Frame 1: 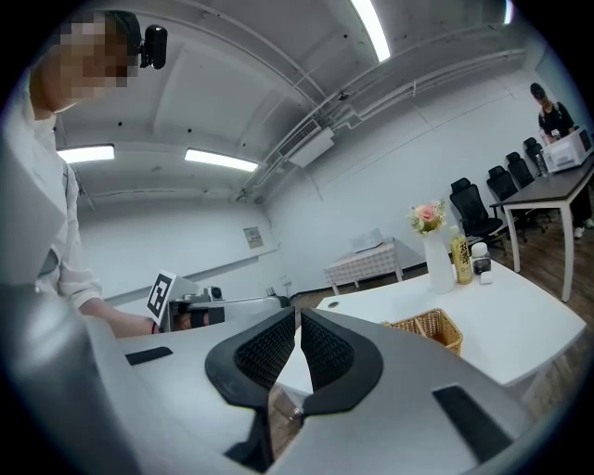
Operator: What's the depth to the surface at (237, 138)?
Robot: around 2.08 metres
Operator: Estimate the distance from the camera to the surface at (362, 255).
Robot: around 1.75 metres
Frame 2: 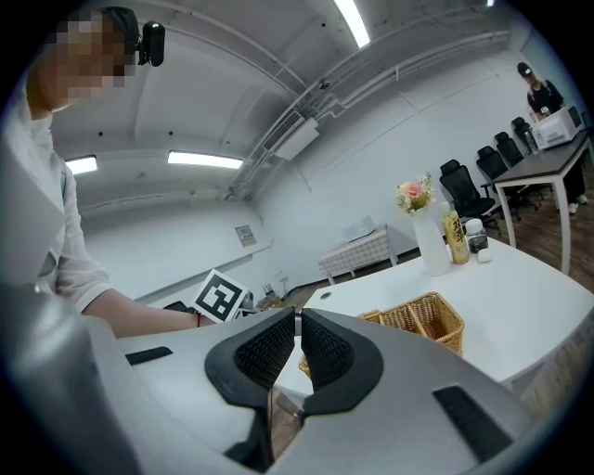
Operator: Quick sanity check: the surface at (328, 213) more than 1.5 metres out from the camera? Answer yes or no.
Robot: yes
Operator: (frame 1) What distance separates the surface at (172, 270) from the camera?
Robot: around 1.85 metres
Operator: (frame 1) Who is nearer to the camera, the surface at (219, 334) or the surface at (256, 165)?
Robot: the surface at (219, 334)
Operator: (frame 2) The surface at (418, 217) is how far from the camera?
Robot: around 0.35 metres
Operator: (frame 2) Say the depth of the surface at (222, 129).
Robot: around 1.85 metres
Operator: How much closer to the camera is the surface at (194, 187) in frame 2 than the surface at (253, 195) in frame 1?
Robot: 1.29 metres
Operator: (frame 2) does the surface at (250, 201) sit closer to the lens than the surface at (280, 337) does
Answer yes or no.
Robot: no
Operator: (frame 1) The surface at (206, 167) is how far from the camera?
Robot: around 2.24 metres
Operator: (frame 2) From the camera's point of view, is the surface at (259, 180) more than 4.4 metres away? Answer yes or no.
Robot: no
